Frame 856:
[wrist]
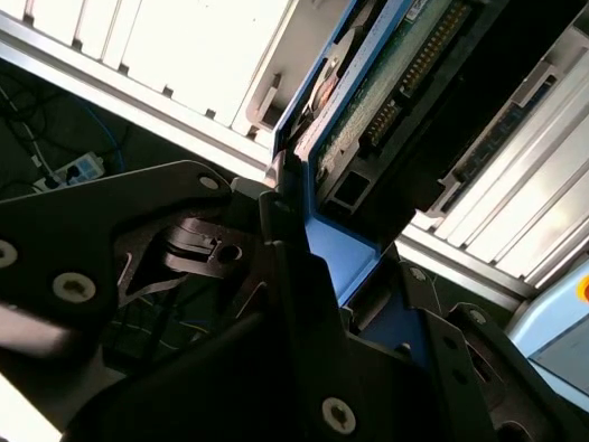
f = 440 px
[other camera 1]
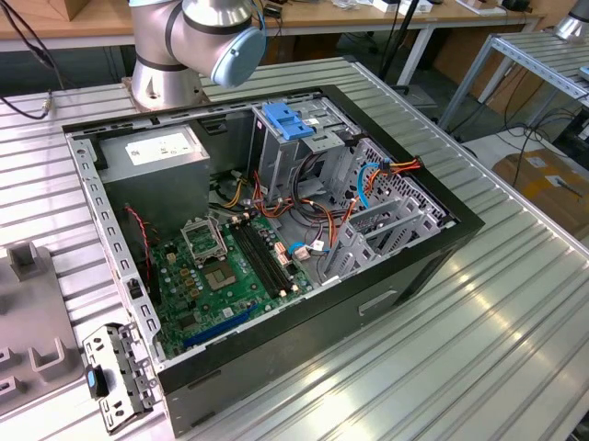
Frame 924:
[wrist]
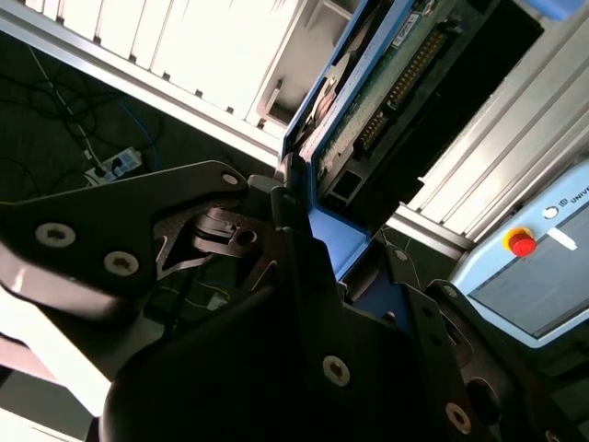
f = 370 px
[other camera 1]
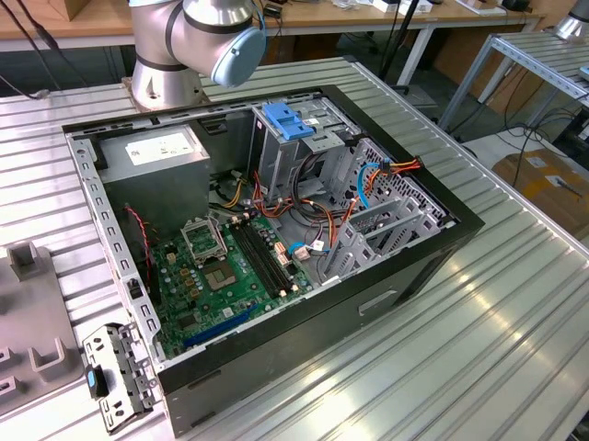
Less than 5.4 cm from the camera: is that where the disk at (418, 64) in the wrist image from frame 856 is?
No.
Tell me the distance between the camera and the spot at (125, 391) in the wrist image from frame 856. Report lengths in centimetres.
Approximately 6.1 cm.
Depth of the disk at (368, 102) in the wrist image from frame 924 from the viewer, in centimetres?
Approximately 12.7 cm.
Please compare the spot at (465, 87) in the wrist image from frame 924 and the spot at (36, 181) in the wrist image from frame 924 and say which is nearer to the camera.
The spot at (465, 87) in the wrist image from frame 924.
